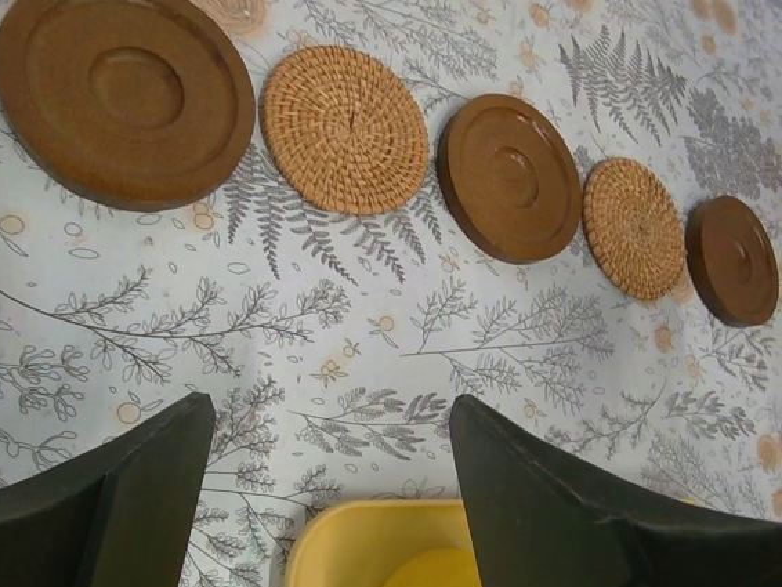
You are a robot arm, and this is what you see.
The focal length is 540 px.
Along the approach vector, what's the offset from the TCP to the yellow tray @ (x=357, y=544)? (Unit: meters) About 0.006 m.
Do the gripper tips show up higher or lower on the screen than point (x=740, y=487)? Higher.
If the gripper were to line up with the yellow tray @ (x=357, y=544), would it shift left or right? Right.
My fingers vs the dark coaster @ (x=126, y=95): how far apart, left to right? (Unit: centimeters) 9.2 cm to the left.
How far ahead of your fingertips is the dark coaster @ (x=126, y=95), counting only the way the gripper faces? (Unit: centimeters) About 15.4 cm.
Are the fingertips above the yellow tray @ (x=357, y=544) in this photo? Yes.
